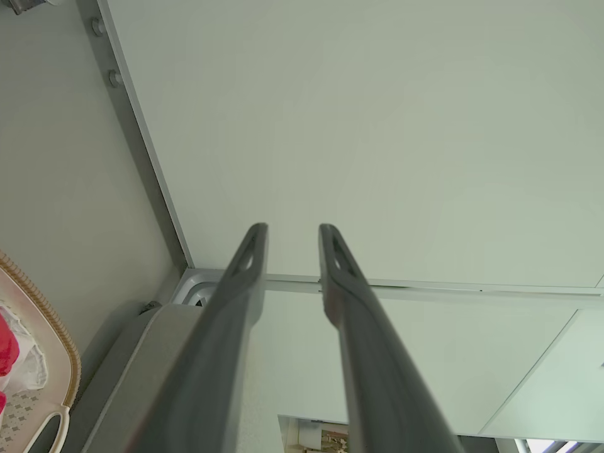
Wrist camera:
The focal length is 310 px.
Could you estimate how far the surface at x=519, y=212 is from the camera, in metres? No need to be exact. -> About 0.74 metres.
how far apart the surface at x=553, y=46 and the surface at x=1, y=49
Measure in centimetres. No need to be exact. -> About 95 centimetres.
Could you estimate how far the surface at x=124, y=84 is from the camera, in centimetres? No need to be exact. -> About 67 centimetres.
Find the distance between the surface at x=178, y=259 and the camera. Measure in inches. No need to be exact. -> About 42 inches.
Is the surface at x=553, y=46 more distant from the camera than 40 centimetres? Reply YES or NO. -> YES.
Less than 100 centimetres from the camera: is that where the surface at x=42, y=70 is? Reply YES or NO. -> YES.
